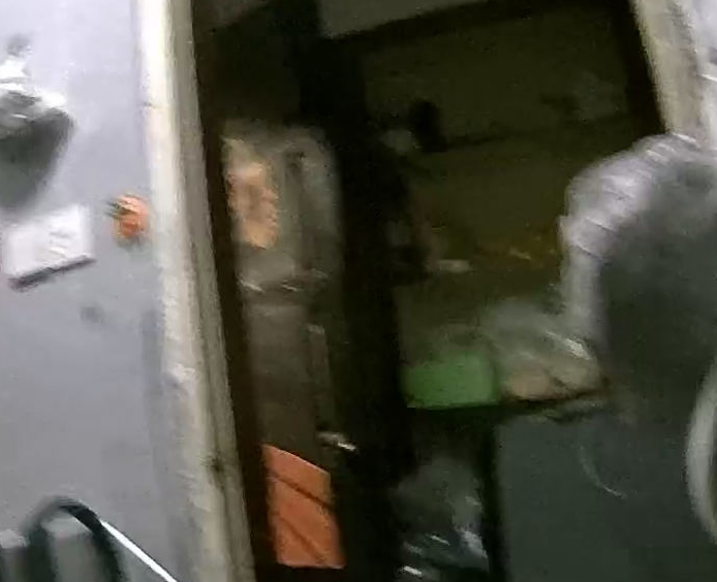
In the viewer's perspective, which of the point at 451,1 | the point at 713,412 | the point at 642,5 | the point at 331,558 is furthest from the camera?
the point at 451,1

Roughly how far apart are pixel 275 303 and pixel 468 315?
0.631 meters

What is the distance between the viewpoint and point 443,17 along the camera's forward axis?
238.4 cm

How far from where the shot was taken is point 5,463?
1.179 m

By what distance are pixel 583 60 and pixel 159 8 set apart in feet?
4.792

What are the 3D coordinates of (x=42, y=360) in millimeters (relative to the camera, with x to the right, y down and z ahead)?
(-511, 98, 1168)

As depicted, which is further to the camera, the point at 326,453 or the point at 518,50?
the point at 518,50

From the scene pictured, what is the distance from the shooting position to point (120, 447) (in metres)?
1.105

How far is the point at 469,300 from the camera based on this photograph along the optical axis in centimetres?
227.1

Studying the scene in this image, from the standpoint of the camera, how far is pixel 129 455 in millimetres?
1099

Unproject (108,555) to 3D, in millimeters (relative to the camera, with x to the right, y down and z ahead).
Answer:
(-92, 94, 256)

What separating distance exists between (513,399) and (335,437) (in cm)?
62.2

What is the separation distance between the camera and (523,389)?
7.179 ft

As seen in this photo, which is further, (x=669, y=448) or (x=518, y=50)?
(x=518, y=50)

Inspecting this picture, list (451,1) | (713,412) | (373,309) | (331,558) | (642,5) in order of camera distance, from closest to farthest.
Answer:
(713,412) < (642,5) < (331,558) < (373,309) < (451,1)

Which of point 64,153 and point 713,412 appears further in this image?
point 64,153

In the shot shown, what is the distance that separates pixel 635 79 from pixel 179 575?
1.868m

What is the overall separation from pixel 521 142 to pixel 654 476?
4.433ft

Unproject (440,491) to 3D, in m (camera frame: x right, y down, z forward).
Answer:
(0.219, 0.527, 1.967)

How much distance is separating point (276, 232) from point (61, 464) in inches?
37.50

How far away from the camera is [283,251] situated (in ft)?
6.351

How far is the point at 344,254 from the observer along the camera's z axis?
1.885 metres

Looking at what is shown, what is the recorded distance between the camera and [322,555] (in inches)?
71.50
